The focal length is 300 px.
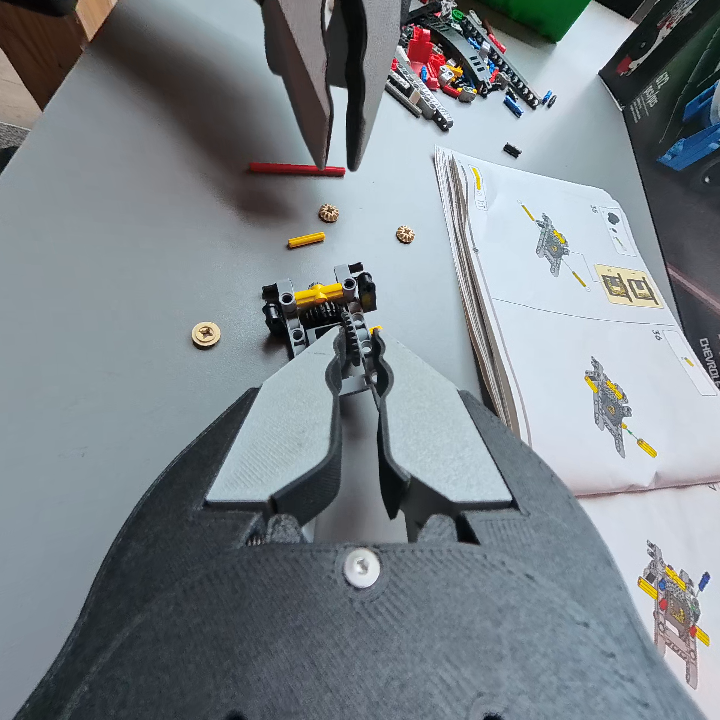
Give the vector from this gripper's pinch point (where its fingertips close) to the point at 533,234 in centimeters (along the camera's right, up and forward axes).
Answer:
(14.1, 8.8, 9.1)

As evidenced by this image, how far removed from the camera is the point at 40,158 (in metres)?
0.158

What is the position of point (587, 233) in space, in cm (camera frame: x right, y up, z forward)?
(20.3, 11.2, 26.9)

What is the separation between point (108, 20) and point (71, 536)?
31.1 centimetres

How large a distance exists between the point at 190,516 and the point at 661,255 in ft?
1.384

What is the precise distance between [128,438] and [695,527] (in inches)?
12.66

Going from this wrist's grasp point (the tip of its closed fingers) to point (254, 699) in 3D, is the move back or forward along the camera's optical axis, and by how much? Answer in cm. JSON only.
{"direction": "back", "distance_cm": 11.5}

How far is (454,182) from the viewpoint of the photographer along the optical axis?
0.774ft

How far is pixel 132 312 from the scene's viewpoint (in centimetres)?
14.5

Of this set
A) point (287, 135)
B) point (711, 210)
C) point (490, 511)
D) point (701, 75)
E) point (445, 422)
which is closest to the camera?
point (490, 511)

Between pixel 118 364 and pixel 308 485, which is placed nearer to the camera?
pixel 308 485

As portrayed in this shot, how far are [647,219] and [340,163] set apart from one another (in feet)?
1.046

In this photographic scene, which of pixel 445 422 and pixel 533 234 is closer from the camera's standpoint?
pixel 445 422

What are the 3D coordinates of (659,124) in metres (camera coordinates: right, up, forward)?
(0.324, 0.255, 0.328)

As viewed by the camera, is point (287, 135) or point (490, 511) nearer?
point (490, 511)

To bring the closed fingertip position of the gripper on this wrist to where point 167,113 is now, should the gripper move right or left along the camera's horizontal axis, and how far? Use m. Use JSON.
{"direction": "left", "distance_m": 0.120}

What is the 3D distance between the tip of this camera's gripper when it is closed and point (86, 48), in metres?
0.251

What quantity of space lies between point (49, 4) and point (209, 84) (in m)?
0.124

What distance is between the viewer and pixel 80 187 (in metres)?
0.159

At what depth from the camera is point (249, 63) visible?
225 mm

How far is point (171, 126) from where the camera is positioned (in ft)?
0.615

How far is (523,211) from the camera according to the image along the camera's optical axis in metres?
0.251

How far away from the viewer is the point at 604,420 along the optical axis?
0.619 feet

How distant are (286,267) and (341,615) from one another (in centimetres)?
16.6

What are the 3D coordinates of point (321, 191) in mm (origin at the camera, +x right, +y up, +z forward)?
(-26, 113, 203)

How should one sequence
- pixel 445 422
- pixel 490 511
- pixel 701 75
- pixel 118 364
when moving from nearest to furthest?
pixel 490 511 → pixel 445 422 → pixel 118 364 → pixel 701 75

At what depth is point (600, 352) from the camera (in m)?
0.215
